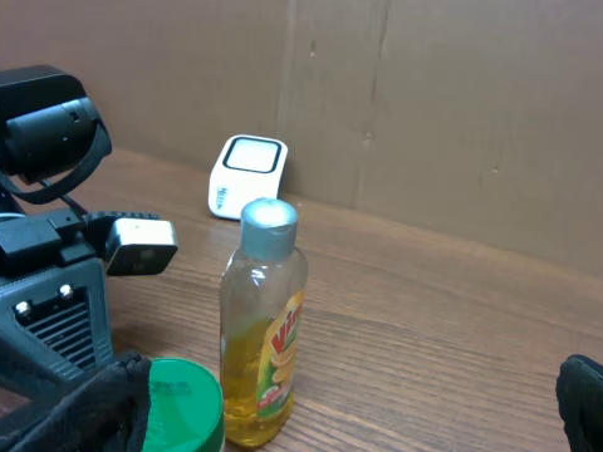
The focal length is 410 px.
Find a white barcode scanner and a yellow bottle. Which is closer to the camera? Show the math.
White barcode scanner: pixel (250, 162), depth ≈ 56.3 cm
Yellow bottle: pixel (268, 268), depth ≈ 22.3 cm
Depths: 22.3 < 56.3
Answer: yellow bottle
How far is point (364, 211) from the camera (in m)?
0.661
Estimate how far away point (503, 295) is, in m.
0.497
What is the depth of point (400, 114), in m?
0.589
